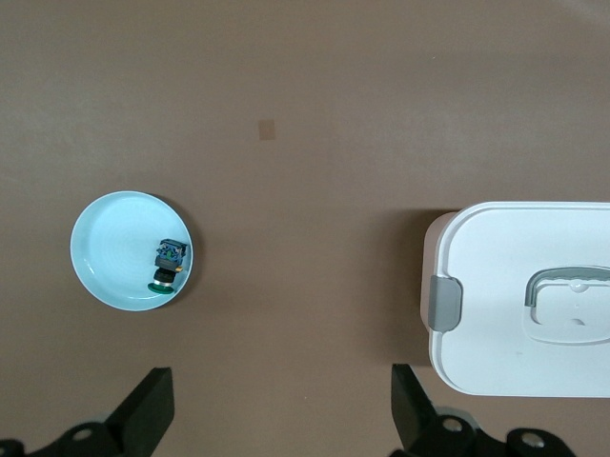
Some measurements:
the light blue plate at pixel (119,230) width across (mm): 183
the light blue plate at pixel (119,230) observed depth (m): 0.568
